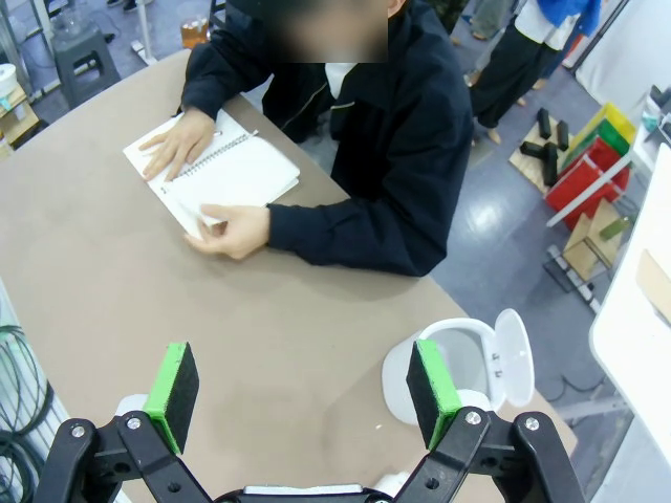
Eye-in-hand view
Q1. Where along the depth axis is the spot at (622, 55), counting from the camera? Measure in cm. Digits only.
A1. 223.9

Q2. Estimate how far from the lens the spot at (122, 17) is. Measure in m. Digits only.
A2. 2.083

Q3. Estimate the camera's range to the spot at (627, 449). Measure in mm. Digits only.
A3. 1290

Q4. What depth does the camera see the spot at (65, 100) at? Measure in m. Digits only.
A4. 1.665

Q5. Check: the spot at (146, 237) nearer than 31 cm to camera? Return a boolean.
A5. False

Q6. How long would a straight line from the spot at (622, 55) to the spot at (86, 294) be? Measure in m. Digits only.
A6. 3.761

